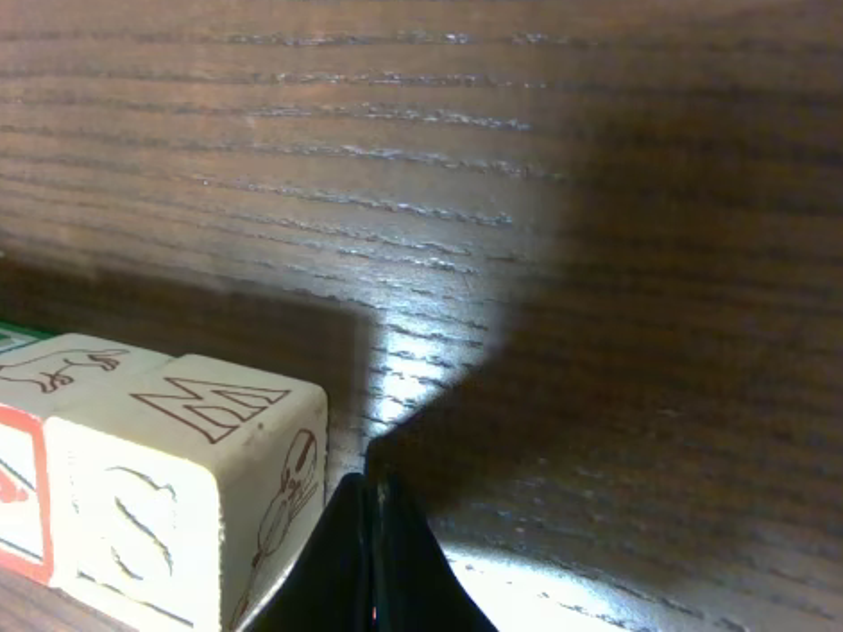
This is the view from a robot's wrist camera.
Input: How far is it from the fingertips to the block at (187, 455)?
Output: around 3.4 cm
